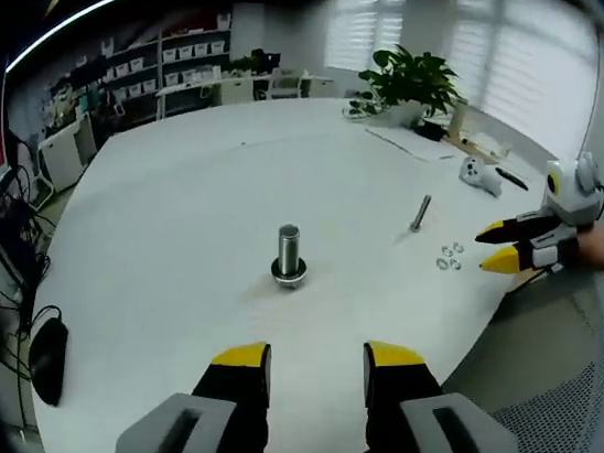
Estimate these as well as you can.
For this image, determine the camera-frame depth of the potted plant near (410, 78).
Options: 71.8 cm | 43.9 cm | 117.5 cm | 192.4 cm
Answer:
71.8 cm
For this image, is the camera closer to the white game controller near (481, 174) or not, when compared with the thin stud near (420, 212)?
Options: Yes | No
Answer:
No
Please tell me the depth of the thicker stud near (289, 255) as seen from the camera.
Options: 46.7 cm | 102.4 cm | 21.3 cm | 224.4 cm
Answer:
21.3 cm
